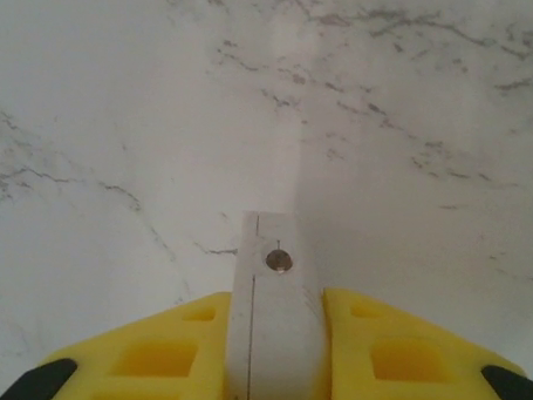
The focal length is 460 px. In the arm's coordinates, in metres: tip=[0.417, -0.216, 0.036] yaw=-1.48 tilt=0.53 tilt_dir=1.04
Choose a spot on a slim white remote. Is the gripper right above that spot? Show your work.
Slim white remote: pixel (272, 244)
Where the gripper would land: (321, 270)
Error right in the picture ~ 0.001 m
Error up in the picture ~ 0.017 m
Picture right, in the arm's axes = (cos(yaw), sin(yaw)) = (cos(-1.48), sin(-1.48)) = (0.091, -0.996)
Picture up, in the arm's axes = (-sin(yaw), cos(yaw)) = (0.996, 0.091)
Move = error right * picture right + error up * picture up = 0.001 * (0.091, -0.996) + 0.017 * (0.996, 0.091) = (0.017, 0.001) m
Target = tip + move = (0.417, -0.216) + (0.017, 0.001) = (0.434, -0.215) m
Distance to move = sqrt(0.017**2 + 0.001**2) = 0.017 m
Lined up (within 0.02 m)? 0.017 < 0.02, so yes
